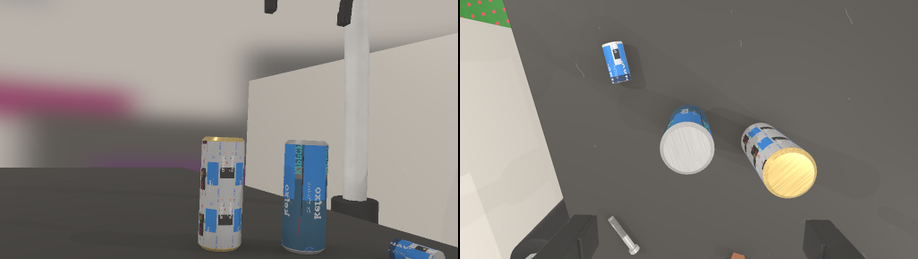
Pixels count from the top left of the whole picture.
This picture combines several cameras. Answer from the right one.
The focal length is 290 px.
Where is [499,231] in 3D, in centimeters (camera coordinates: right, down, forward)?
(-45.8, 24.9, 69.3)

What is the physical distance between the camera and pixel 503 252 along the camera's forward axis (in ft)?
2.278

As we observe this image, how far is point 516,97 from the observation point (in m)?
0.853

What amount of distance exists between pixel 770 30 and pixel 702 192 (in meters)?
0.245

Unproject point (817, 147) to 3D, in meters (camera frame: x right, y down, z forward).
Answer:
(0.183, 0.025, 0.410)

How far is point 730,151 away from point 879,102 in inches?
8.51

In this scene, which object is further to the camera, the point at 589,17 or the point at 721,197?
the point at 721,197

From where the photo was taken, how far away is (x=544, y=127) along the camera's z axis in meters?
0.408

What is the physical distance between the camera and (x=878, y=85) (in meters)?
0.390

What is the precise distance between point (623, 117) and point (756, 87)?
0.622ft

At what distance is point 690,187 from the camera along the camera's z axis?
425 mm

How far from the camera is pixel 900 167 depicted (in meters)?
0.415

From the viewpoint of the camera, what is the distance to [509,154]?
779mm

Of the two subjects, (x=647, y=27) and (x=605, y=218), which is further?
(x=605, y=218)

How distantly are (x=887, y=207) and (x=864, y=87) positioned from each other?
0.188 m

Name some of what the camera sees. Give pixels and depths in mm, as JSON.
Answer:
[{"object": "battery", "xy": [617, 61], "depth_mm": 362}, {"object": "bolt", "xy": [624, 235], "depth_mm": 430}, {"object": "can", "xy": [687, 141], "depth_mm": 271}]

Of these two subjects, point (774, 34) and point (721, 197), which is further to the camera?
point (721, 197)

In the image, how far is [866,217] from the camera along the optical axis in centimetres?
43.2
